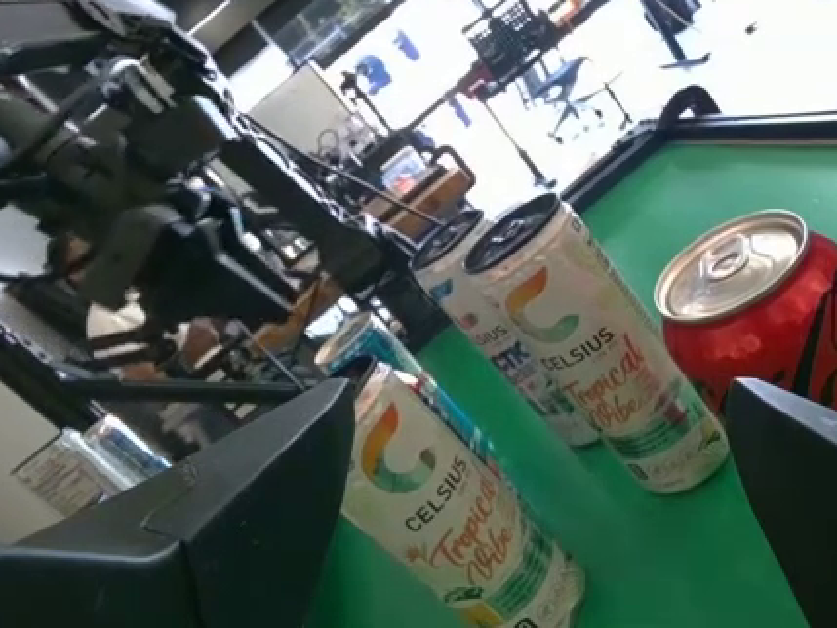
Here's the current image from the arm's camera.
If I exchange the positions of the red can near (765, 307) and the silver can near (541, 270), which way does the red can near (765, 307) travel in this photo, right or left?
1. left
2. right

1

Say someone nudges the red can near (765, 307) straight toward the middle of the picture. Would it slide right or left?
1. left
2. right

1

